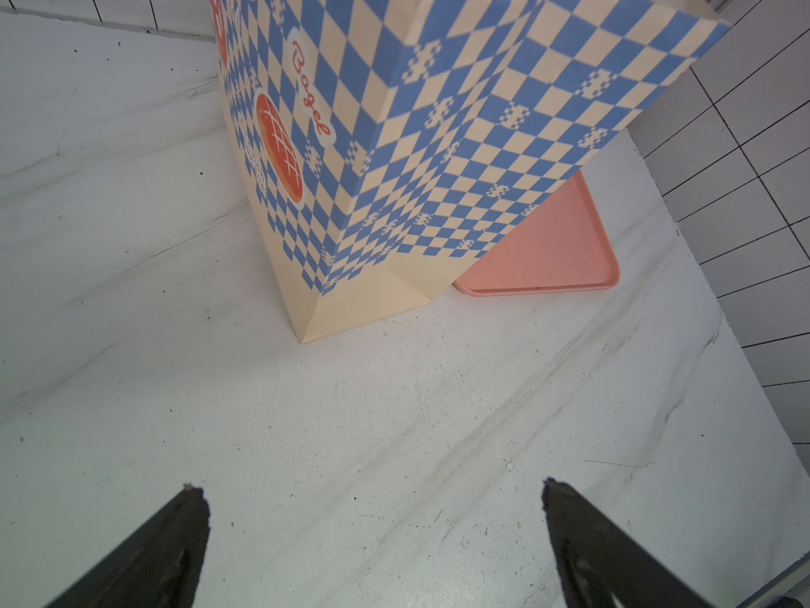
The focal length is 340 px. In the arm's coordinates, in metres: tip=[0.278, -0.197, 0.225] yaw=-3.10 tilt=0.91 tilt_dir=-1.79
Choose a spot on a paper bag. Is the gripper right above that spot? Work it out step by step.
Paper bag: pixel (412, 117)
Spot straight below the gripper: (284, 472)
Gap right in the image ≈ 0.007 m
Gap up in the image ≈ 0.108 m
Image right, in the arm's axes = (cos(yaw), sin(yaw)) = (cos(-3.10), sin(-3.10)) = (-0.999, -0.042)
Image up, in the arm's axes = (-sin(yaw), cos(yaw)) = (0.042, -0.999)
Move = gap right · image right + gap up · image up = 0.007 · (-0.999, -0.042) + 0.108 · (0.042, -0.999) = (-0.002, -0.108) m
Goal = tip + move = (0.278, -0.197) + (-0.002, -0.108) = (0.276, -0.305) m
Distance to move = √((-0.002)² + (-0.108)²) = 0.108 m
Lined up (within 0.02 m)? 0.108 ≥ 0.02, so no
